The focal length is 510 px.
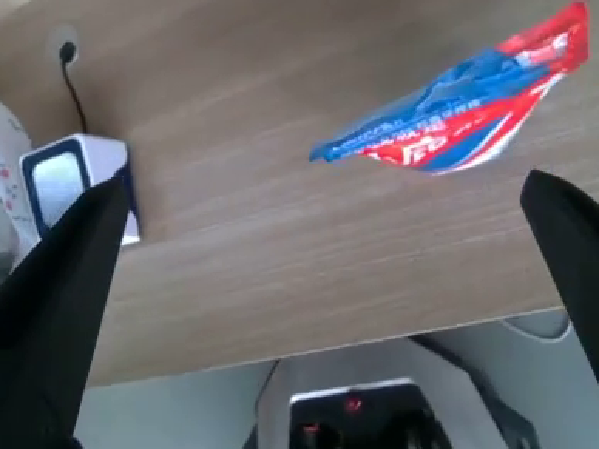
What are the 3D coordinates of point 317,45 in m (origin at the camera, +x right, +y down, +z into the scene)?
(0.016, -0.167, 0.467)

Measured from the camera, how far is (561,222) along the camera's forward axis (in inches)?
4.36

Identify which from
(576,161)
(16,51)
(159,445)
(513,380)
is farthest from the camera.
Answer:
(159,445)

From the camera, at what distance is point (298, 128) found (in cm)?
47.1

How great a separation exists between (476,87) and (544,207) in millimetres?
180

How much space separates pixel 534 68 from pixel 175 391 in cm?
132.1

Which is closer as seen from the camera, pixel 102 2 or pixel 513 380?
pixel 102 2

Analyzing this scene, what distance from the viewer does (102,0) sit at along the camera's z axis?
559 mm

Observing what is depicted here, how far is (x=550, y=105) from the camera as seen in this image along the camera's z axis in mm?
399

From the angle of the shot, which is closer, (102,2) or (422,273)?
(422,273)

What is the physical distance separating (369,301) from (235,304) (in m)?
0.131

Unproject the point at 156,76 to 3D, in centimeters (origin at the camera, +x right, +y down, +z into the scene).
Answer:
(-15.3, -15.9, 53.0)

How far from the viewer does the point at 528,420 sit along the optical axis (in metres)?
1.099

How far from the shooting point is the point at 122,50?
1.797 ft

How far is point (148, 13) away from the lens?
53.5 cm

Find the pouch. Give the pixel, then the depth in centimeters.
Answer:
(454, 104), 28.8 centimeters

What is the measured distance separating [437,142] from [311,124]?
15.6 cm

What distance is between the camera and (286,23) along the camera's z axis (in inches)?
18.81
